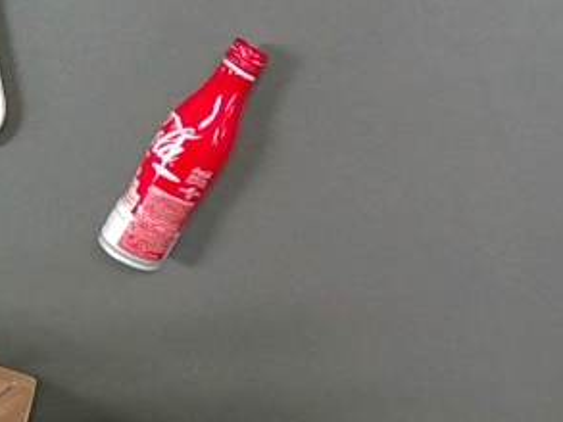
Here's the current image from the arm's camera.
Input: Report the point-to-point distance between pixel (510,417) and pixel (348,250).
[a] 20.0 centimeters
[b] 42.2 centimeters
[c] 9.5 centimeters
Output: a
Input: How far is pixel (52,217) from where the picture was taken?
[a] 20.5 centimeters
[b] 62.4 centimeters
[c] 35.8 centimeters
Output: b
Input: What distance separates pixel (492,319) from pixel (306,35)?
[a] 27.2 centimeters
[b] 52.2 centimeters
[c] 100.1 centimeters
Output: a
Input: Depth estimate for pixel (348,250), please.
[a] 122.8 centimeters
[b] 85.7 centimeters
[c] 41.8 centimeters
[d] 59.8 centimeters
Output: d
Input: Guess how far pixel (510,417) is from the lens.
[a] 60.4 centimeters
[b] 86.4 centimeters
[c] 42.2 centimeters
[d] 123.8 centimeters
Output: a
